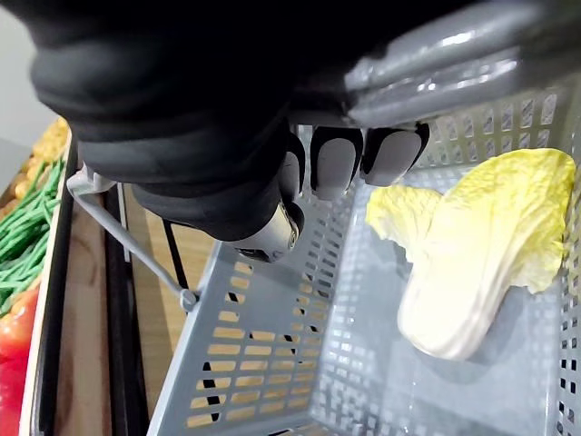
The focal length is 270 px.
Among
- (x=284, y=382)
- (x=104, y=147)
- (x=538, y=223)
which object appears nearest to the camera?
(x=104, y=147)

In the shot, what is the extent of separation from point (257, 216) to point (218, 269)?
0.450ft

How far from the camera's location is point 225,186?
6.7 centimetres

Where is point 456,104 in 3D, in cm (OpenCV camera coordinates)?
(3.7, -2.6, 5.8)

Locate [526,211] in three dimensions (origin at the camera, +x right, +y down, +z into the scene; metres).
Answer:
(0.167, -0.012, 0.187)

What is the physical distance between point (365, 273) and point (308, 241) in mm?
80

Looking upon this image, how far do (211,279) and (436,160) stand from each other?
10.44 inches

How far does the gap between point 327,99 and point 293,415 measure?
29.7 cm

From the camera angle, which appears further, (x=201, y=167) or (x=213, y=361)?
(x=213, y=361)

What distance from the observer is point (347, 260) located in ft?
1.090

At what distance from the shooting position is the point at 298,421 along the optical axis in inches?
10.65

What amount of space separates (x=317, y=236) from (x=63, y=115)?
26.0 centimetres

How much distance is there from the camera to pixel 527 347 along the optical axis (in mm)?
212

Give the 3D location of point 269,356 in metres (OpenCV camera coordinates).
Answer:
(-0.012, 0.116, 0.248)

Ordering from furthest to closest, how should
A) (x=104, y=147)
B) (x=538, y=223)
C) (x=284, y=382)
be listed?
(x=284, y=382) > (x=538, y=223) > (x=104, y=147)

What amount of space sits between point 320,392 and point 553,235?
0.249 meters

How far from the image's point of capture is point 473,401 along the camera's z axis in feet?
0.730

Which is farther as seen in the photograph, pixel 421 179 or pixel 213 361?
pixel 421 179

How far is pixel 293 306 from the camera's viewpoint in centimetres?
27.4

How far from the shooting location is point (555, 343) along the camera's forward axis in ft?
0.661

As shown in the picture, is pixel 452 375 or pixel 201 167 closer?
pixel 201 167

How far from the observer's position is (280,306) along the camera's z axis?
260 millimetres

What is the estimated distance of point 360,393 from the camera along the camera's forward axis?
271 millimetres
